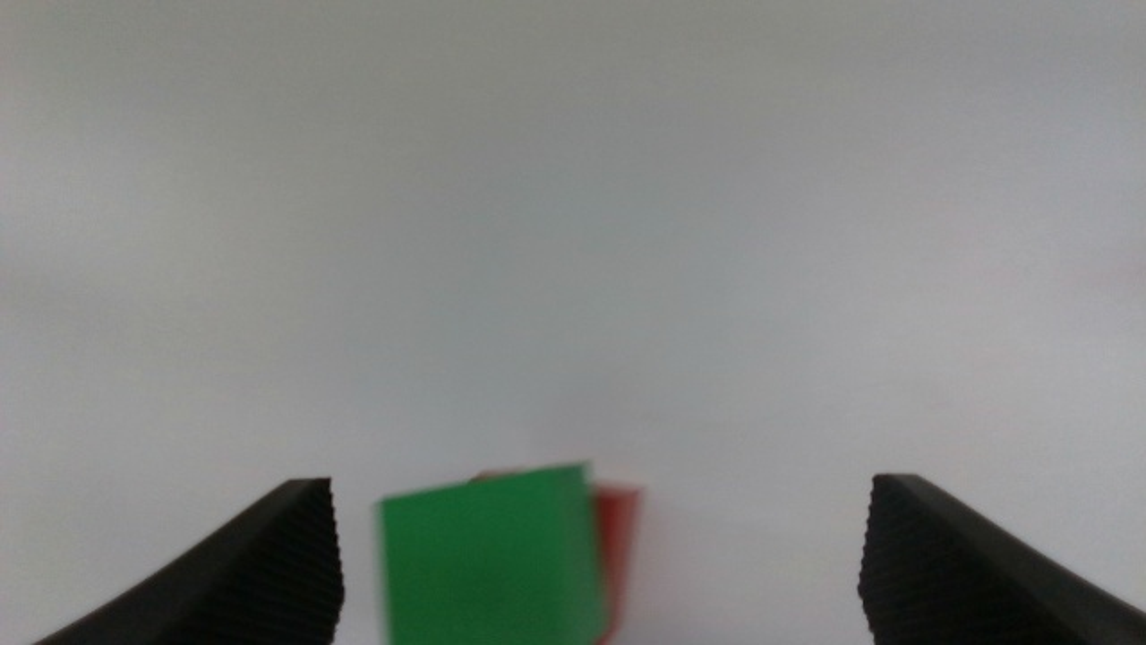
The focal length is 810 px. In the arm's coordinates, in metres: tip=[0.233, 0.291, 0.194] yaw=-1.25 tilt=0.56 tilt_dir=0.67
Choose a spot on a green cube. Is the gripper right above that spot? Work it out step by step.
Green cube: pixel (491, 583)
Spot straight below the gripper: (699, 493)
Offset right in the picture ≈ -0.047 m
Offset up in the picture ≈ -0.020 m
Picture right, in the arm's axes = (cos(yaw), sin(yaw)) = (cos(-1.25), sin(-1.25)) = (0.315, -0.949)
Picture up, in the arm's axes = (-sin(yaw), cos(yaw)) = (0.949, 0.315)
Move = offset right × picture right + offset up × picture up = -0.047 × (0.315, -0.949) + (-0.020) × (0.949, 0.315) = (-0.034, 0.038) m
New position = tip + move = (0.233, 0.291) + (-0.034, 0.038) = (0.199, 0.329) m
Length of the move = √((-0.034)² + 0.038²) = 0.051 m
Lined up (within 0.02 m)? 0.051 ≥ 0.02, so no
